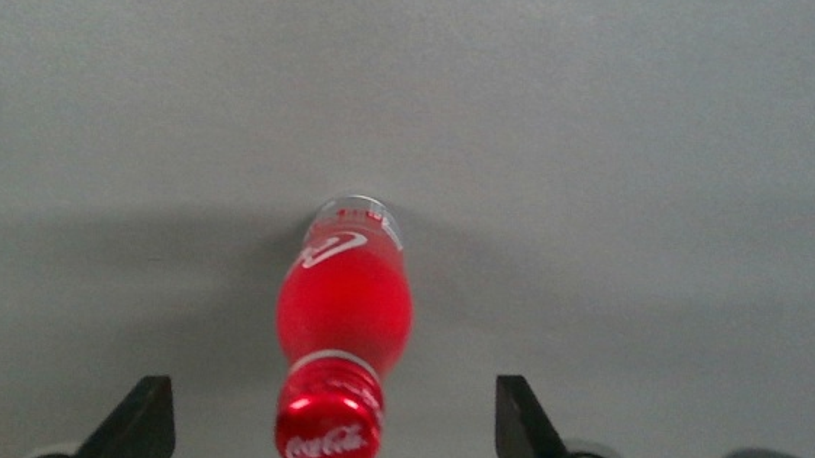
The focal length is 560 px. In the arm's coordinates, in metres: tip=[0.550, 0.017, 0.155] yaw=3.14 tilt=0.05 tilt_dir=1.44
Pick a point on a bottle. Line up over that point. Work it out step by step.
Bottle: at (345, 296)
Going straight down, the gripper lands at: (328, 386)
Error right in the picture ~ 0.004 m
Error up in the picture ~ 0.017 m
Picture right, in the arm's axes = (cos(yaw), sin(yaw)) = (cos(3.14), sin(3.14)) = (-1.000, 0.002)
Picture up, in the arm's axes = (-sin(yaw), cos(yaw)) = (-0.002, -1.000)
Move = error right * picture right + error up * picture up = 0.004 * (-1.000, 0.002) + 0.017 * (-0.002, -1.000) = (-0.004, -0.017) m
Goal = tip + move = (0.550, 0.017) + (-0.004, -0.017) = (0.546, 0.000) m
Distance to move = sqrt((-0.004)**2 + (-0.017)**2) = 0.017 m
Lined up before the move (within 0.02 m)? 0.017 < 0.02, so yes
